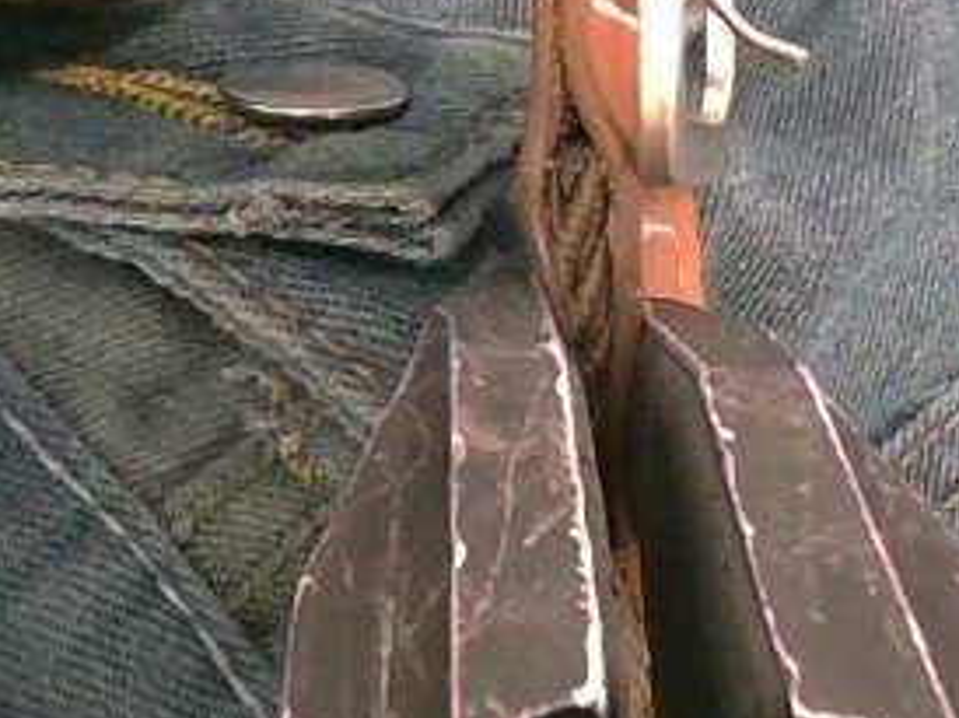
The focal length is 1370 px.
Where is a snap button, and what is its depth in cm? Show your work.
Position in the image: (316, 85)
Edge pixels: (230, 101), (408, 88)
Span in the image = √((408 - 230)² + (101 - 88)²) = 178 px
True span ≈ 1.8 cm
Distance from the camera = focal length × true span / span in the image = 1370 × 1.8 / 178 = 13.9 cm
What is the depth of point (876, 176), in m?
0.157
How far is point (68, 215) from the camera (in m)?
0.121
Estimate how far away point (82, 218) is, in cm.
12.1
